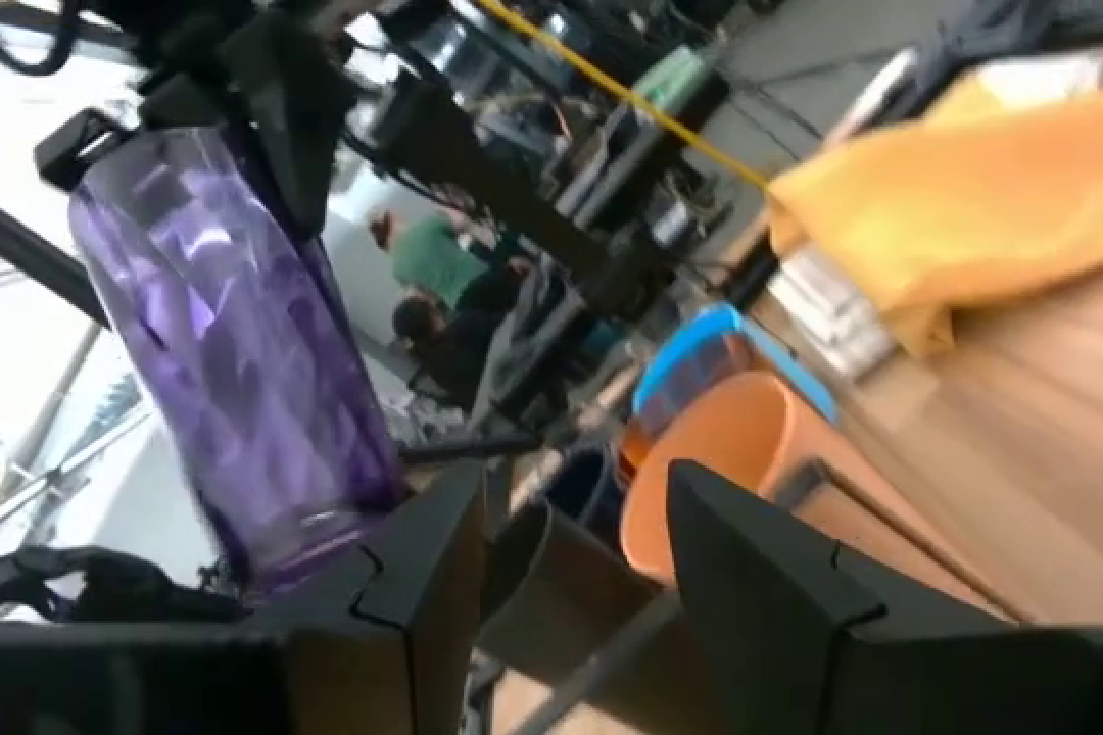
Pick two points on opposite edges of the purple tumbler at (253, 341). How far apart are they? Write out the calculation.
Actual size ≈ 7.9 cm
Edge pixels: (150, 392), (339, 300)
Size in the image = √((339 − 150)² + (392 − 300)²) = 210 px
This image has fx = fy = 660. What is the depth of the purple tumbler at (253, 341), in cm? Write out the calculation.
Depth = focal length × actual size / size in the image = 660 × 7.9 / 210 = 24.8 cm
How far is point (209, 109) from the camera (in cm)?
25.8
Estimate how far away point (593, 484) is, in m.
0.430
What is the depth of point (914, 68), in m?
0.665
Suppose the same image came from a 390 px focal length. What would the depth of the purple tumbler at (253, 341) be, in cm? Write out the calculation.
Depth = focal length × actual size / size in the image = 390 × 7.9 / 210 = 14.7 cm
